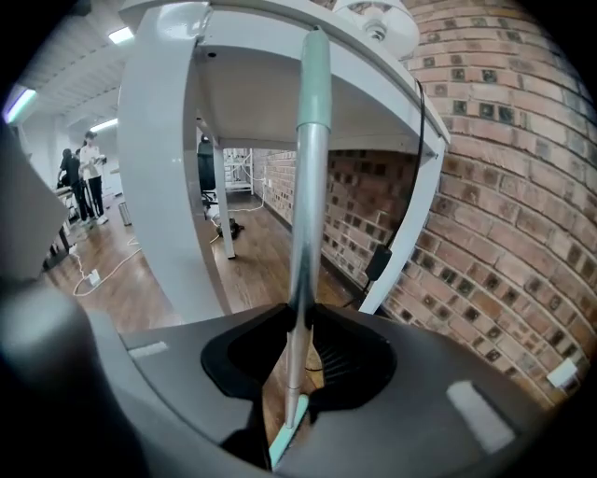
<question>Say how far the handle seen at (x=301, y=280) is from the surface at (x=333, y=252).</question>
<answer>754 millimeters</answer>
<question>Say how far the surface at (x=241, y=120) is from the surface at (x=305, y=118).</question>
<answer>387 millimeters</answer>
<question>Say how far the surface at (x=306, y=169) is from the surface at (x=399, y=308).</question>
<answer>656 millimeters</answer>
